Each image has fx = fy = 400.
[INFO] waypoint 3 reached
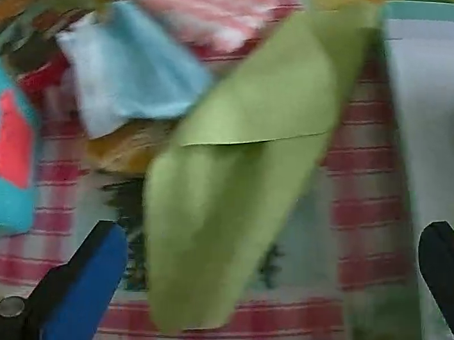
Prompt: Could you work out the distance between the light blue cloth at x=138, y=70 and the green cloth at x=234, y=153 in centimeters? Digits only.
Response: 5.9

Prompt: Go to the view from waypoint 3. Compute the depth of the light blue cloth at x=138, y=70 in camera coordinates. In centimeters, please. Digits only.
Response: 17.4

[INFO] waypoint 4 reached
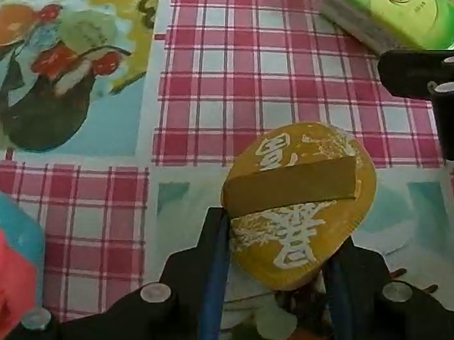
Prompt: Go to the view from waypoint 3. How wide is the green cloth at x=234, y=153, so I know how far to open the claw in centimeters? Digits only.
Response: 6.0

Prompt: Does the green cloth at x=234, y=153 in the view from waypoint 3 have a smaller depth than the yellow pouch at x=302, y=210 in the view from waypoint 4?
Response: No.

